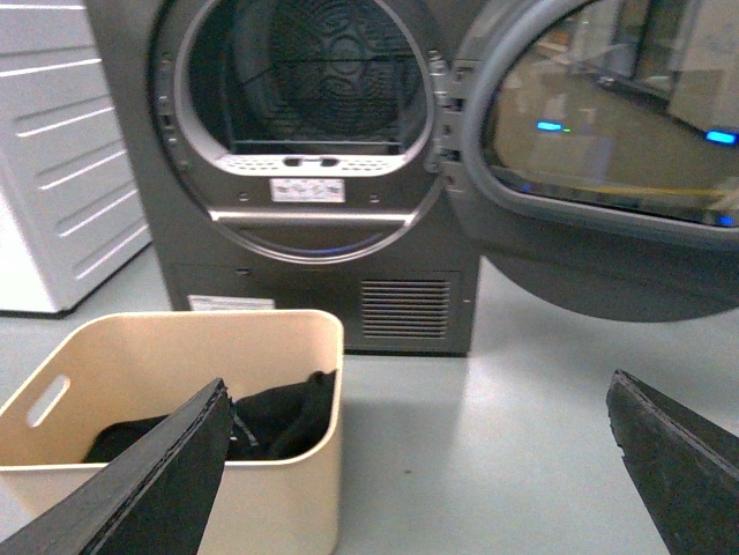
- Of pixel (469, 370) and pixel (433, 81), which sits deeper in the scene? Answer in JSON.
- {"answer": "pixel (469, 370)"}
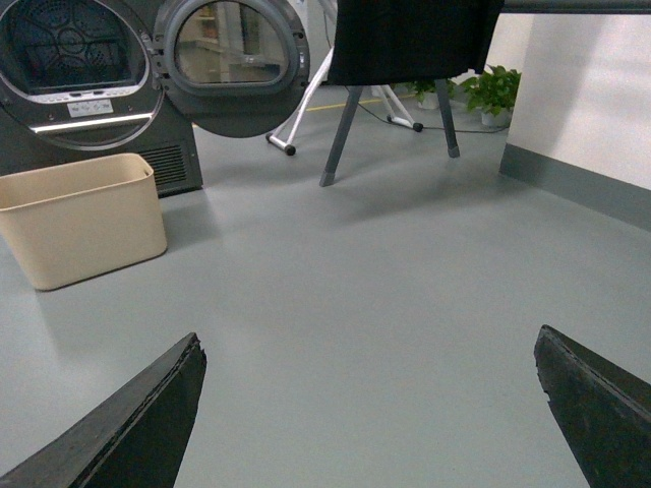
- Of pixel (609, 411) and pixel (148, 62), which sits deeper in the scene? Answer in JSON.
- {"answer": "pixel (148, 62)"}
